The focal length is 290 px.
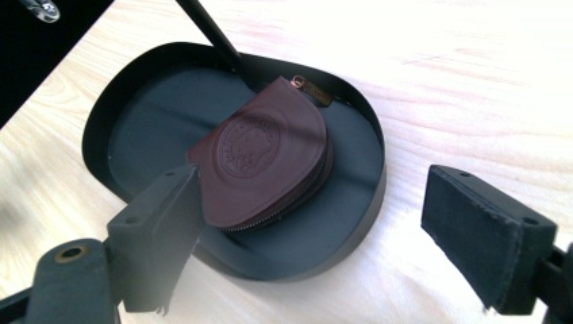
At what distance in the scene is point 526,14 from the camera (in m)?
0.206

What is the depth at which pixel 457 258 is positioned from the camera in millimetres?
82

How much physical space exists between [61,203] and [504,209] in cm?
36.9

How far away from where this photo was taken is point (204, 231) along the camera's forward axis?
0.734 ft

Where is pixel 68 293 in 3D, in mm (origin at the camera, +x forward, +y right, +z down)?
(52, -39, 23)

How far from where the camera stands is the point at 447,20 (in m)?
0.228

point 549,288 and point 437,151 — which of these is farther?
point 437,151

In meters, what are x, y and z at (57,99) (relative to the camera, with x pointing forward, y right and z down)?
(0.399, -0.313, -0.086)

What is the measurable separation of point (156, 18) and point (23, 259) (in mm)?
323

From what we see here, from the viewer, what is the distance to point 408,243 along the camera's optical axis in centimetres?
17.3

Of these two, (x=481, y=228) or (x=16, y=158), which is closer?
(x=481, y=228)

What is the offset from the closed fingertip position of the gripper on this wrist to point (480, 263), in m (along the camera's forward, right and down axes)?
(-0.039, 0.040, 0.019)

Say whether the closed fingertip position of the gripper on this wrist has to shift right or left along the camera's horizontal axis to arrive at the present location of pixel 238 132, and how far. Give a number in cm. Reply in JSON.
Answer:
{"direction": "left", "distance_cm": 4.3}

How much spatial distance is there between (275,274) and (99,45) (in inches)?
16.92

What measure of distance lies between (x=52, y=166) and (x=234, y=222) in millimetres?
281

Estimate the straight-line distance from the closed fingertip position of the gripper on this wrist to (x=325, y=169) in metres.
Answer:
0.089

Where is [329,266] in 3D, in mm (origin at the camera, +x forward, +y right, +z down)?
(177, 26, 63)

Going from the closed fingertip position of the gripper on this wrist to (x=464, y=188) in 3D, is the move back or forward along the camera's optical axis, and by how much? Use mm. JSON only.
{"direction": "back", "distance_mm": 33}

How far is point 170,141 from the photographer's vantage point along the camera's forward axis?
282 millimetres

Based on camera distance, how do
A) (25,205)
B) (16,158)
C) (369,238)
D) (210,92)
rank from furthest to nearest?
(16,158), (25,205), (210,92), (369,238)

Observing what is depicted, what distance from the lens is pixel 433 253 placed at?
16.6cm

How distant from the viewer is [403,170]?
19.2cm

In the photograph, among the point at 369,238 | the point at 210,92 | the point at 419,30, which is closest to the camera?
the point at 369,238

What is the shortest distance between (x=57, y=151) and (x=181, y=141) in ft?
0.607

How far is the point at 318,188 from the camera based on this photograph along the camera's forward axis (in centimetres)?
20.2

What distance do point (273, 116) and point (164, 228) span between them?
0.141m

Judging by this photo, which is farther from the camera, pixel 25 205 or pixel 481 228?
pixel 25 205
